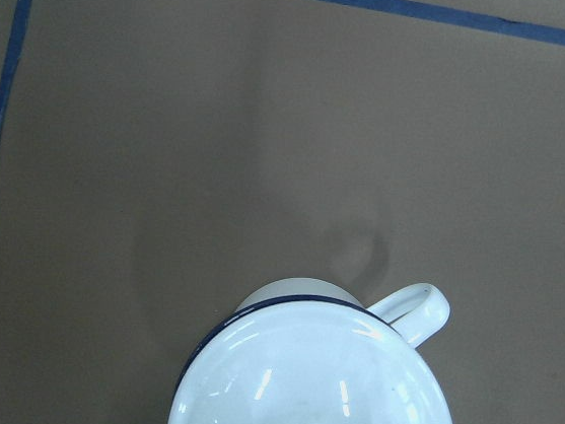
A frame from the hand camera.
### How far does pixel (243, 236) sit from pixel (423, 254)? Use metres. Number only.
0.111

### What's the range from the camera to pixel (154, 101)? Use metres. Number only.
0.296

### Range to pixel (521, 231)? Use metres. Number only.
0.289

